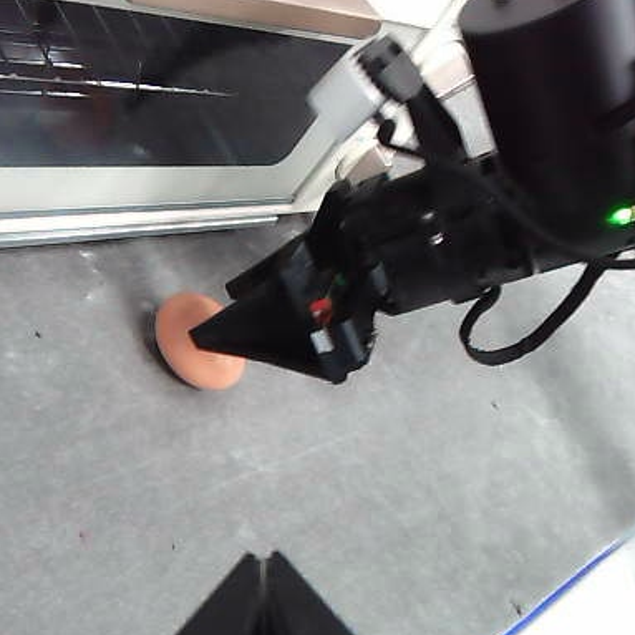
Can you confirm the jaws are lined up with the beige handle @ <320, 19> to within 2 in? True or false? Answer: False
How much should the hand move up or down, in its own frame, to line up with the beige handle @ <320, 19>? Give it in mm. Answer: 106 up
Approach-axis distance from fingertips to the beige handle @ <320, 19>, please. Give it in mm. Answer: 238
